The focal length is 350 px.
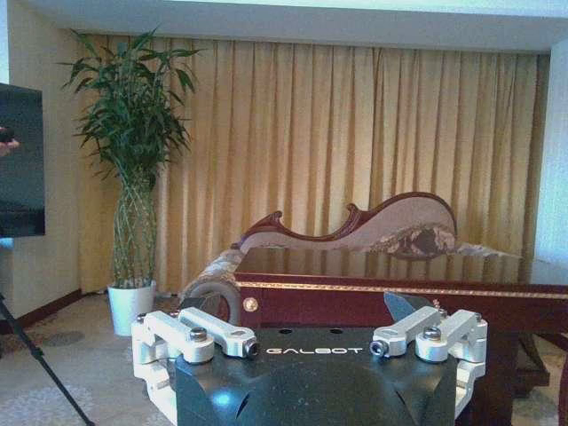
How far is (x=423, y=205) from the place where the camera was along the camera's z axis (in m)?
2.633

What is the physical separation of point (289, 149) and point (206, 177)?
2.599 ft

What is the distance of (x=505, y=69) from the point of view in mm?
3157

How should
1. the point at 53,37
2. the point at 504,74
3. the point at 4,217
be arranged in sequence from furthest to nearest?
the point at 504,74 > the point at 53,37 > the point at 4,217

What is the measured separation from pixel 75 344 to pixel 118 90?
1710mm

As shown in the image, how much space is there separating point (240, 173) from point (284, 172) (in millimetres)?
392

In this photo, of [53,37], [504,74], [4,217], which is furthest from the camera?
[504,74]

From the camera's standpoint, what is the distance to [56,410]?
1654 millimetres

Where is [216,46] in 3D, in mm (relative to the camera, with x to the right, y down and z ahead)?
(-606, -1507, 3074)

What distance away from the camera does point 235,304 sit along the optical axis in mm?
1722

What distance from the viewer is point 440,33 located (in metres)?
2.671

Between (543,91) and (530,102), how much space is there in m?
0.130

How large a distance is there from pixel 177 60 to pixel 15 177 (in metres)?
1.630

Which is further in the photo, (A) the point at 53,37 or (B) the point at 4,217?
(A) the point at 53,37

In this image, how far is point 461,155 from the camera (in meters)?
3.203

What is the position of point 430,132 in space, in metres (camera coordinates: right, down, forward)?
(1.327, -0.774, 3.188)

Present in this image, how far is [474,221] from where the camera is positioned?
3.246m

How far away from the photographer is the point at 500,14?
231.3 cm

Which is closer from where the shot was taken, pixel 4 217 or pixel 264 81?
pixel 4 217

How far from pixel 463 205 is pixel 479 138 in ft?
2.052

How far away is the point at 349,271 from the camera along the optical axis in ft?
3.706

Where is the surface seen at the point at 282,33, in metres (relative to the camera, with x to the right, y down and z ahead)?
(-0.024, -1.498, 2.834)
